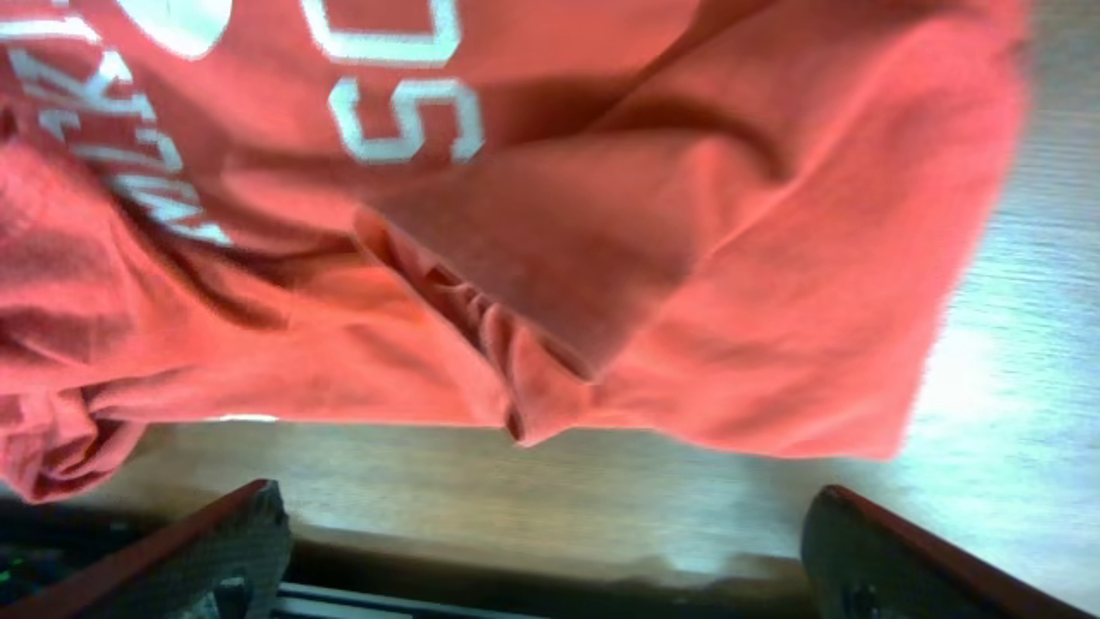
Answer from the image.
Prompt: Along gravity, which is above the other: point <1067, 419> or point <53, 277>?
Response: Point <53, 277>.

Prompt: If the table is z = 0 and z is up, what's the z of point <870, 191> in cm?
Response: 1.7 cm.

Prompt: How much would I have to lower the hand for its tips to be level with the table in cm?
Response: 13.4 cm.

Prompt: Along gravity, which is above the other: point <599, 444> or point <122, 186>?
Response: Point <122, 186>.

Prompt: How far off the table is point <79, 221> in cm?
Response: 3.5 cm.

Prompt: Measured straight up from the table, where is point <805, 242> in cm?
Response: 1.9 cm.

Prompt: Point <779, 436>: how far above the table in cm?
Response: 1.8 cm.

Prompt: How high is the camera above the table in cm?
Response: 20.1 cm.

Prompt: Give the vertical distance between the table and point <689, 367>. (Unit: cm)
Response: 2.0 cm.

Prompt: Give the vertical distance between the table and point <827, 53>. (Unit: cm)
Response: 1.9 cm.

